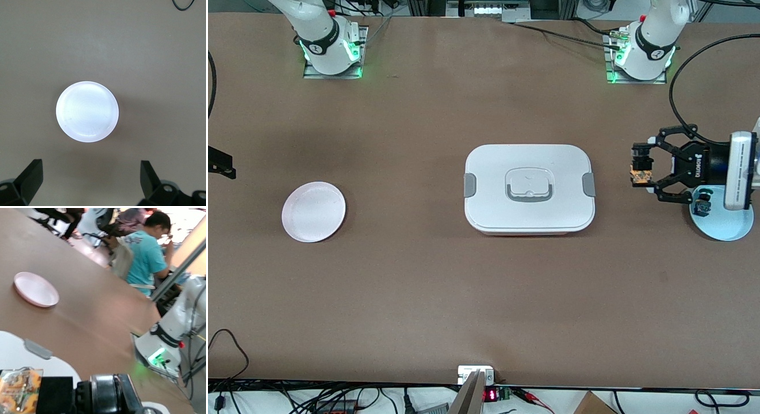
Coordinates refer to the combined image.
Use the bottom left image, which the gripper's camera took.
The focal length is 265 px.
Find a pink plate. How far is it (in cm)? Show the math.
Location: (35, 288)
Opposite edges: (14, 278), (58, 302)
Size in the image = √((58 − 14)² + (302 − 278)²) = 50 px
Actual size ≈ 19.2 cm
Depth = focal length × actual size / size in the image = 265 × 19.2 / 50 = 101.8 cm
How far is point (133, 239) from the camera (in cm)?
229.5
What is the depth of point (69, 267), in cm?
141.7
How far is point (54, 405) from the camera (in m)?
0.12
